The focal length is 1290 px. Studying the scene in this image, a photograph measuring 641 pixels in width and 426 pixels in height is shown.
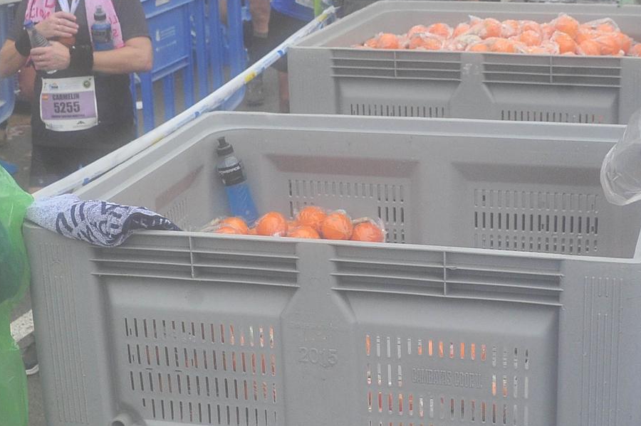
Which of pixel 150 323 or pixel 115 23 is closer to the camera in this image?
pixel 150 323

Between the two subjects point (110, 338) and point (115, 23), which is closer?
point (110, 338)

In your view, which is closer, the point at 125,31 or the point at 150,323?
the point at 150,323

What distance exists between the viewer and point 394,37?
15.8 ft

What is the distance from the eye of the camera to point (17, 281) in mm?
2843

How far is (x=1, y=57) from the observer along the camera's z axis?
514cm

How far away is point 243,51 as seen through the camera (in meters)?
9.66

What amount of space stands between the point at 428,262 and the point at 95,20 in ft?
10.2

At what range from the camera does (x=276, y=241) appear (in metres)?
2.43

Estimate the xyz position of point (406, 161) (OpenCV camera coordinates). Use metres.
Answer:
(0.22, -0.13, 3.24)

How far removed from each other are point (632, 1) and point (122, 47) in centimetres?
231

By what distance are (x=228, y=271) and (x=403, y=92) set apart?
192cm

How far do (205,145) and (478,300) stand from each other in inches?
47.1

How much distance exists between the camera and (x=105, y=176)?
2.95 metres

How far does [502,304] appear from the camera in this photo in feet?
7.70

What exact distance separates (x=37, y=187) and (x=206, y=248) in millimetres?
3434

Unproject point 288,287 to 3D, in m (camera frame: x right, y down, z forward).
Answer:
(-0.06, 0.14, 2.46)

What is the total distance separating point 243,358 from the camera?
253 centimetres

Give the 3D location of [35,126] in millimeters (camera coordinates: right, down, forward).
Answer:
(-1161, -357, 5337)

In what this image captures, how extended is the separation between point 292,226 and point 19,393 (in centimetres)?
73

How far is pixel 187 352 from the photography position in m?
2.56
